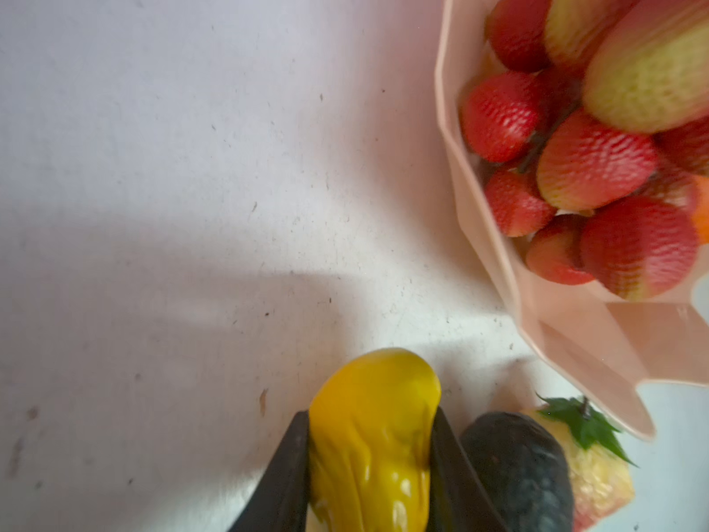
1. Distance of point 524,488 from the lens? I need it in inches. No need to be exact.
4
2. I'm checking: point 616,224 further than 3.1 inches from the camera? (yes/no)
Yes
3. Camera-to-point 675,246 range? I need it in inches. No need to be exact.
4
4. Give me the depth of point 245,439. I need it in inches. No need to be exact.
4
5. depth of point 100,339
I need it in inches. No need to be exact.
4
